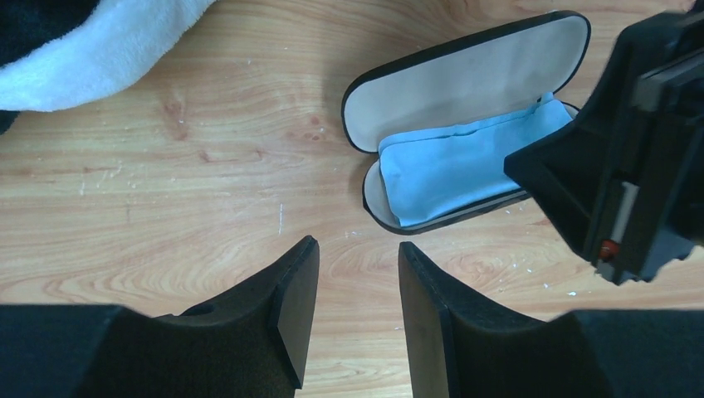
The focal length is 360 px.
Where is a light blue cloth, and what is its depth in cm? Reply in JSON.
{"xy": [441, 162], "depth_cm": 23.9}
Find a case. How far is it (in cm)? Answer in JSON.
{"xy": [480, 76], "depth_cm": 23.6}
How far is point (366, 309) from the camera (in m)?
0.279
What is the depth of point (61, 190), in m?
0.236
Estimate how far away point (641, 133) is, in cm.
11.5
